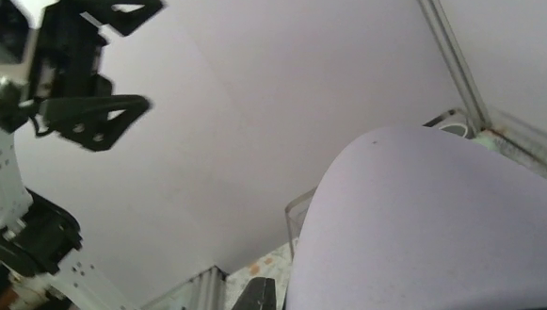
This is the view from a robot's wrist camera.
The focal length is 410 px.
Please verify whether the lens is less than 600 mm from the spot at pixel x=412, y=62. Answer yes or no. No.
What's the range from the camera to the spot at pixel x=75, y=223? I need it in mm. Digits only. 627
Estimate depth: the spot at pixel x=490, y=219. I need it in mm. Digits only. 71
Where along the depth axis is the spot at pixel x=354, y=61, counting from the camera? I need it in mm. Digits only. 847
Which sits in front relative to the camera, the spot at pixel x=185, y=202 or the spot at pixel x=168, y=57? spot at pixel x=168, y=57
